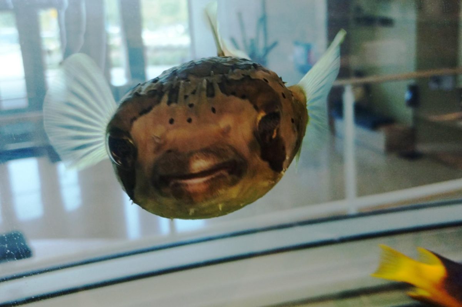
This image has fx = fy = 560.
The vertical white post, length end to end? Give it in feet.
2.8 feet

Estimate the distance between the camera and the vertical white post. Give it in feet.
12.3 feet

